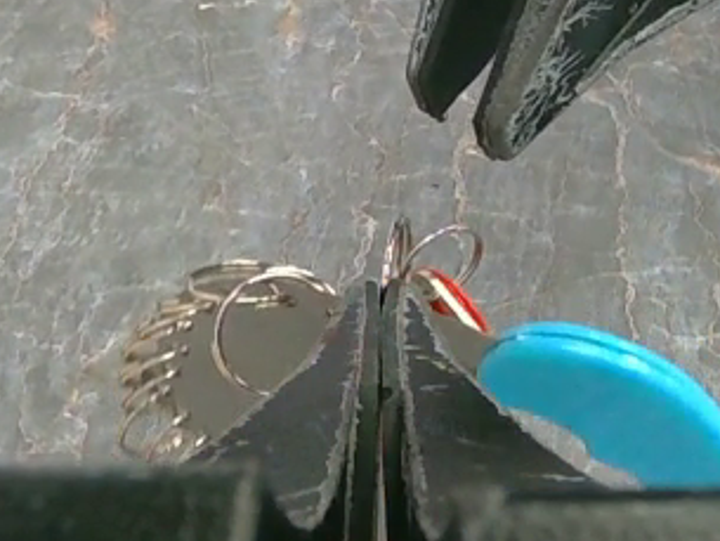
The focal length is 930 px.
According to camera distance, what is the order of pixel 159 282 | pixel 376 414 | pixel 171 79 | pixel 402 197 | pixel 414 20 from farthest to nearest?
pixel 414 20 → pixel 171 79 → pixel 402 197 → pixel 159 282 → pixel 376 414

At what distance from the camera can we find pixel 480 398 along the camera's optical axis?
0.102m

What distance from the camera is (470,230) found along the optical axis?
385 mm

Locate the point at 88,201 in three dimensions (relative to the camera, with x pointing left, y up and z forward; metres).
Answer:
(0.116, 0.030, 0.402)

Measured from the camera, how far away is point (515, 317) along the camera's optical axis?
13.94 inches

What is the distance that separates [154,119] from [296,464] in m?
0.378

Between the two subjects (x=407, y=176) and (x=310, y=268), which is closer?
(x=310, y=268)

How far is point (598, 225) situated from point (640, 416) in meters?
0.237

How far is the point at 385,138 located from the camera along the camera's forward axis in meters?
0.427

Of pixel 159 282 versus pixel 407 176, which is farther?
pixel 407 176

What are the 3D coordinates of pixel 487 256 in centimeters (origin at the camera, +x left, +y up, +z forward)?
(-5.2, 0.6, 37.6)

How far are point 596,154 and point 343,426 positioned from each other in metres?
0.349

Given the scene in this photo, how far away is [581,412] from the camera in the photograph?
160 mm

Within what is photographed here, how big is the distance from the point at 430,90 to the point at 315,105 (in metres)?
0.293

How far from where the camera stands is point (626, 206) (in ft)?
1.291

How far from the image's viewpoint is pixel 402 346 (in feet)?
0.391

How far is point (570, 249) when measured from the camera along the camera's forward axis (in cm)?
37.8
